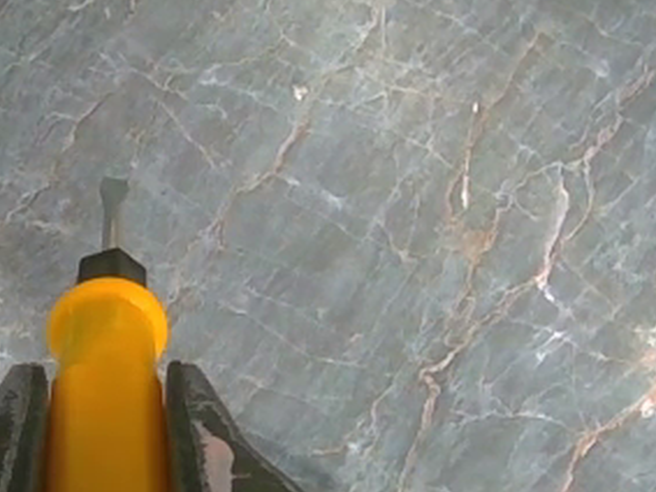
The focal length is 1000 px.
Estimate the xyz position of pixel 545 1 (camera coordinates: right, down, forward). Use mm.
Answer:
(63, -74, 322)

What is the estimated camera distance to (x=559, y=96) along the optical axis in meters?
0.332

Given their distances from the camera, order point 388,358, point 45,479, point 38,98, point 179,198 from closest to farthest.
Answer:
point 45,479 < point 38,98 < point 179,198 < point 388,358

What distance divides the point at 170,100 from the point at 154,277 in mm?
54

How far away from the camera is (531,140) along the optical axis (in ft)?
1.095

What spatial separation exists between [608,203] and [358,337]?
0.301ft

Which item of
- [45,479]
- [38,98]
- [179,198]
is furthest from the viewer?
[179,198]

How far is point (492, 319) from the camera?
13.65 inches

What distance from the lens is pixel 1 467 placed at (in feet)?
0.314

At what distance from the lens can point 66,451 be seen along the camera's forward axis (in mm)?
117

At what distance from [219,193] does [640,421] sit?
17.4cm

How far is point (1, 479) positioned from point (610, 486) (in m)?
0.320

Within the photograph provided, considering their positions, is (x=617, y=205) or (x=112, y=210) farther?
(x=617, y=205)

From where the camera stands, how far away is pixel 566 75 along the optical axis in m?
0.331

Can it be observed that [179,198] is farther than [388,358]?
No

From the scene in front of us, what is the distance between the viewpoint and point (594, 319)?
1.176ft

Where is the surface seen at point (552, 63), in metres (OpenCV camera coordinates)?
(0.066, -0.056, 0.328)

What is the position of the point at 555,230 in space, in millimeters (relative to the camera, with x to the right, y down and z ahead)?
(71, -5, 345)

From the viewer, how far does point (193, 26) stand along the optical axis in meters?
0.290

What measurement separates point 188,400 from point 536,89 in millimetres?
232

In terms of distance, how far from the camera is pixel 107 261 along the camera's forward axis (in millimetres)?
166

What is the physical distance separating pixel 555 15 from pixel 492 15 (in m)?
0.020

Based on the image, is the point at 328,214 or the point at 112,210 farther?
the point at 328,214
